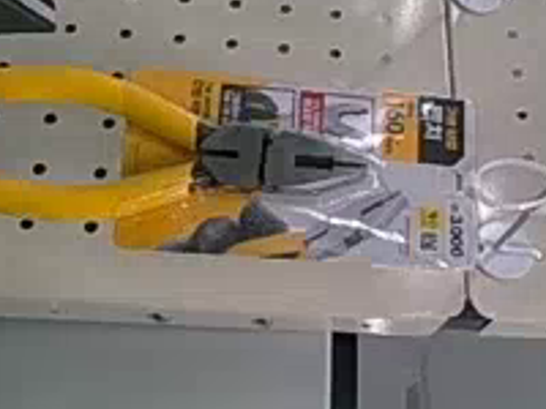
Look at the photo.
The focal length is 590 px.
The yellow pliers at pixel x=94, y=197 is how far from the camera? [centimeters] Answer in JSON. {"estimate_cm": 20.5}
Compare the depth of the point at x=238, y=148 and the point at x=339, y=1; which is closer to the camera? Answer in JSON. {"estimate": "point at x=238, y=148"}
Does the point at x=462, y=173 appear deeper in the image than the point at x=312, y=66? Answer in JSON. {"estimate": false}
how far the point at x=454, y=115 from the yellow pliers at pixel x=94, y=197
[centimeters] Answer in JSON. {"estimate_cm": 13.8}
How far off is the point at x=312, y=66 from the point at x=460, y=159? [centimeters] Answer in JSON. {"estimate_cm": 13.7}
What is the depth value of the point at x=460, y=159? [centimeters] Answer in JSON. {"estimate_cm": 22.7}
